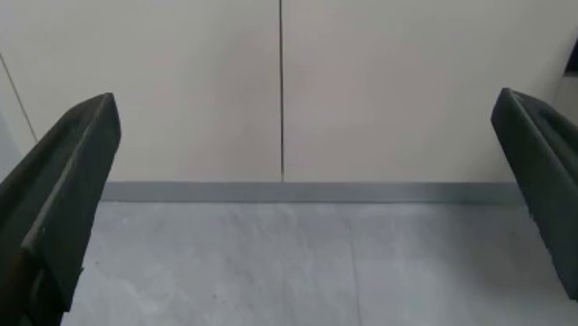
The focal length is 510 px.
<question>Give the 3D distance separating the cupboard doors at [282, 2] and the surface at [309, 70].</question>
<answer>118 millimeters</answer>
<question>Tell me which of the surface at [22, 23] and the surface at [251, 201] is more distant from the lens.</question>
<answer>The surface at [251, 201]</answer>
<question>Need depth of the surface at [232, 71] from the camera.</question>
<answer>752 millimeters</answer>
